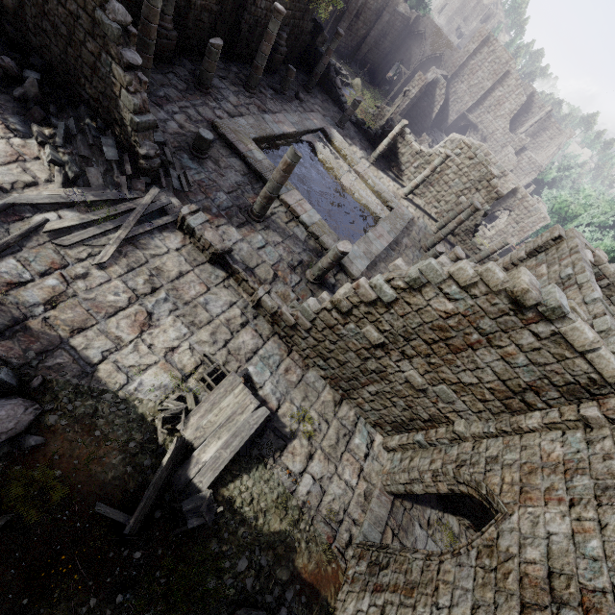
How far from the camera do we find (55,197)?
834 cm

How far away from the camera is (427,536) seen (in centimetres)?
993

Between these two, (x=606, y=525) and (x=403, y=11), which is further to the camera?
(x=403, y=11)

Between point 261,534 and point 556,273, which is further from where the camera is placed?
point 556,273

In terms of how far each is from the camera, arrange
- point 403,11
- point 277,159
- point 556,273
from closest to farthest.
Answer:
point 556,273 → point 277,159 → point 403,11

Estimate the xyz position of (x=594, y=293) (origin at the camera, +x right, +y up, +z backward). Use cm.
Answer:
(867, 42, -930)

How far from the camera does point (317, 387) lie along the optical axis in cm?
1039

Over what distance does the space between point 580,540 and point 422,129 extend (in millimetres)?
46084

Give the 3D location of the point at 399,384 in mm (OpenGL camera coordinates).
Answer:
(2719, -2292, -9109)

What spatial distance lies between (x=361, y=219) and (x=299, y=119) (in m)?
7.05

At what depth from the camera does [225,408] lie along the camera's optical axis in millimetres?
7676

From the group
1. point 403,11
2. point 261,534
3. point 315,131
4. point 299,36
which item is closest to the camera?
point 261,534

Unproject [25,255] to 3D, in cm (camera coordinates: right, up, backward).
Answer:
(-685, 127, -747)

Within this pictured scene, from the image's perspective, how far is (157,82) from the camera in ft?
43.8

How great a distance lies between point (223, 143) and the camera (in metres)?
13.9

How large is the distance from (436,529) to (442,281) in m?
8.80

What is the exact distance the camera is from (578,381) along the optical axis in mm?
6375

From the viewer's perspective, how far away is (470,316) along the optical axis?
271 inches

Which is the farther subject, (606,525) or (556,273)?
(556,273)

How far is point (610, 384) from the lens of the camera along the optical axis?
608cm

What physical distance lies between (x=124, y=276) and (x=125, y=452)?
4.56 metres

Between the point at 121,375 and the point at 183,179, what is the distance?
7294mm

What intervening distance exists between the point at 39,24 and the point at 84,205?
5388 millimetres
